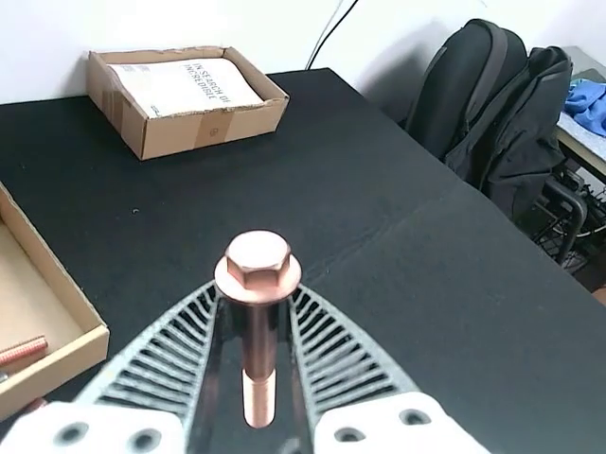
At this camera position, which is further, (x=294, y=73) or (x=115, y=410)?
(x=294, y=73)

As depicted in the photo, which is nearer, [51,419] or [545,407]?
[51,419]

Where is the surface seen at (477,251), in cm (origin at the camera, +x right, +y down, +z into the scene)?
(24.4, 3.5, 60.3)

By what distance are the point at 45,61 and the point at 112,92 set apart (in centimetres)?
8.6

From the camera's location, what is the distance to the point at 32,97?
1.777 ft

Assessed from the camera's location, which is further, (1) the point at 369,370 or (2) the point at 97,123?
(2) the point at 97,123

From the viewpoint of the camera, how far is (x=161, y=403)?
85 millimetres

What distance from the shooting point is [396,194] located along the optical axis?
646mm

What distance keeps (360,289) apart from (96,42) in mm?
454

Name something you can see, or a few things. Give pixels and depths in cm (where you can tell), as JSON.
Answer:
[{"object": "backpack", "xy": [503, 103]}, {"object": "bolt", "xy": [256, 325], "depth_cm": 11.8}]

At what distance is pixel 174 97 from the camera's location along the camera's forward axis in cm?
55.5

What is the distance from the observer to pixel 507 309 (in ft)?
1.74

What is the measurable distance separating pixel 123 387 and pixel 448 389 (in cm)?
40.1

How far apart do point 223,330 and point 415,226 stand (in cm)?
51.5

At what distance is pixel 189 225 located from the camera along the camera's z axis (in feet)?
1.54

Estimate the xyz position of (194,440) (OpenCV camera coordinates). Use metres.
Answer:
(-0.021, 0.041, 0.081)

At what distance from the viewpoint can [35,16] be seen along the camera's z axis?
0.48 m

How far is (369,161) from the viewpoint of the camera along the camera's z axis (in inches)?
27.32
